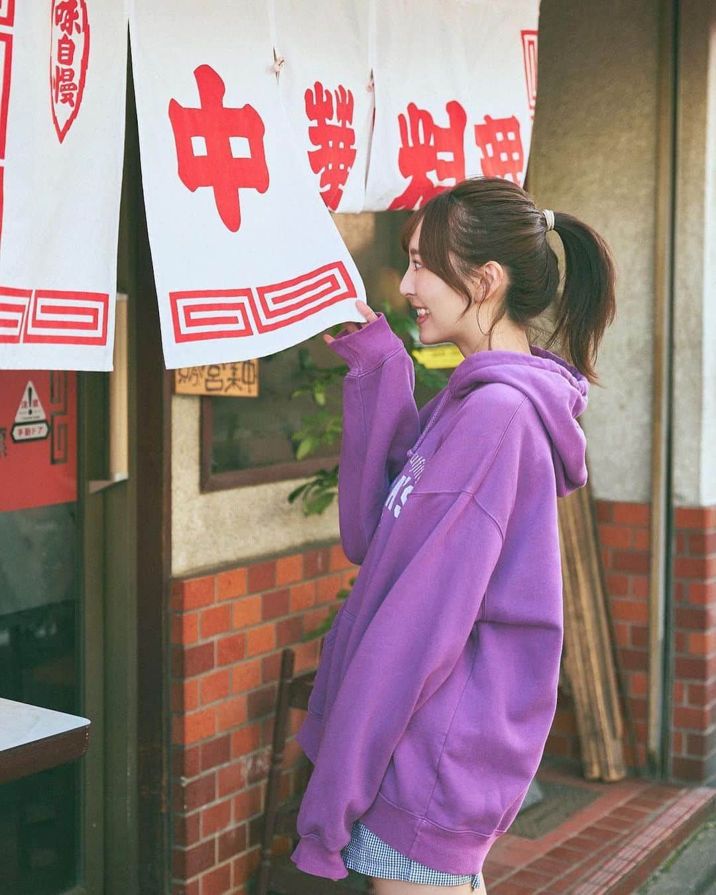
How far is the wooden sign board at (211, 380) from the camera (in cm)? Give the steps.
Edges: (173, 379), (258, 379)
True size ≈ 27.4 cm
Size in pixels = 258 - 173 = 85 px
Focal length ≈ 1130 px
Distance = focal length * true size / size in pixels = 1130 * 27.4 / 85 = 364.3 cm
